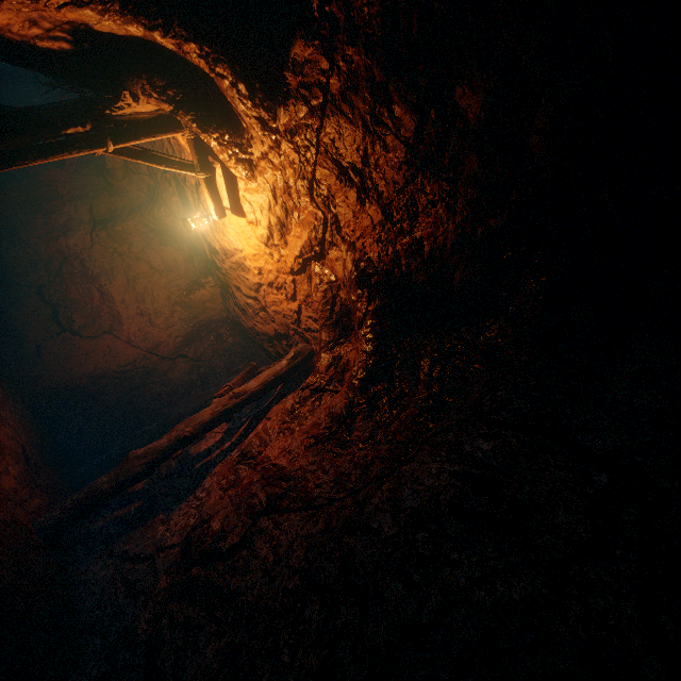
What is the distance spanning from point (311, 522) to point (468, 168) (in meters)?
3.21

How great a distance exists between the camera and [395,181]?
336cm

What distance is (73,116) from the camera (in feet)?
12.7

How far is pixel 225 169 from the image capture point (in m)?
5.57

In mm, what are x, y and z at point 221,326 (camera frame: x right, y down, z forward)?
(-3286, -398, 9430)

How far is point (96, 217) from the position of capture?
320 inches

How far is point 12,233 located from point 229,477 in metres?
7.86

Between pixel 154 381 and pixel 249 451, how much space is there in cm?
554

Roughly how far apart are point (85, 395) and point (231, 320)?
11.9 ft

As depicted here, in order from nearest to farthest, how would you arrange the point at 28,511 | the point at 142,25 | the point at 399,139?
the point at 399,139 < the point at 142,25 < the point at 28,511

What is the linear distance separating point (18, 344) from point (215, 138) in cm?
636

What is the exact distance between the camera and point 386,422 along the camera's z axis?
3.43 metres

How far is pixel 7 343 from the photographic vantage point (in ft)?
23.4

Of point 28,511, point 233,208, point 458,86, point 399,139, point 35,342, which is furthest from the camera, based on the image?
point 35,342

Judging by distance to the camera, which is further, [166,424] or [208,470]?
[166,424]

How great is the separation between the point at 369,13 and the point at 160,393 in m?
8.49

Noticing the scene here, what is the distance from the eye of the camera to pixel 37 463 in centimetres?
537

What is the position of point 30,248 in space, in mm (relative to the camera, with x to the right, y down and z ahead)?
(-6871, -2039, 7543)

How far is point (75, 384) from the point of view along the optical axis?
7.42 meters

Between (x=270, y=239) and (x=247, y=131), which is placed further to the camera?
(x=270, y=239)

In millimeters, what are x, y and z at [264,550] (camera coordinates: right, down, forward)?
(-633, 1748, 2832)

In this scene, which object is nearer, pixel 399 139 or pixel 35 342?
pixel 399 139

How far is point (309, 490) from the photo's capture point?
3176mm
